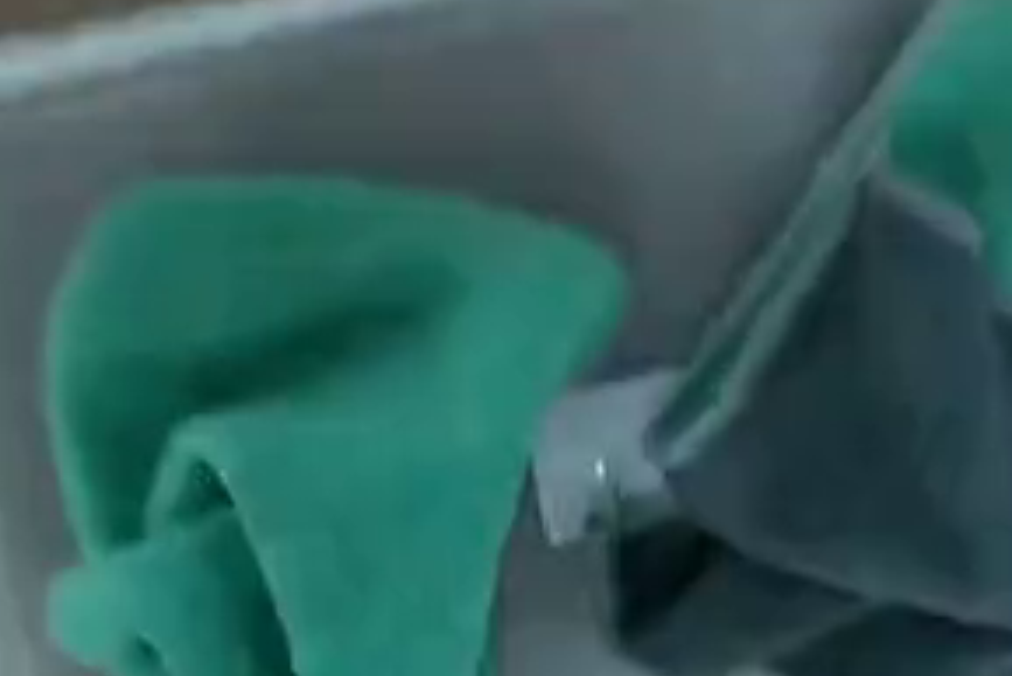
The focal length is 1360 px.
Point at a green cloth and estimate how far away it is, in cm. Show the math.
Position in the image: (323, 527)
Edge pixels: (62, 491), (495, 605)
Size in pixels = sqrt((495 - 62)^2 + (605 - 491)^2) = 448 px
Actual size: about 8.7 cm
Depth = focal length * actual size / size in pixels = 1360 * 8.7 / 448 = 26.4 cm
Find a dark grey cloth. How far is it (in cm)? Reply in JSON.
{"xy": [992, 488], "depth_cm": 26.1}
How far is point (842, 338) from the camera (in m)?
0.273
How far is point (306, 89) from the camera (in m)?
0.277
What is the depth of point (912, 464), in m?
0.266
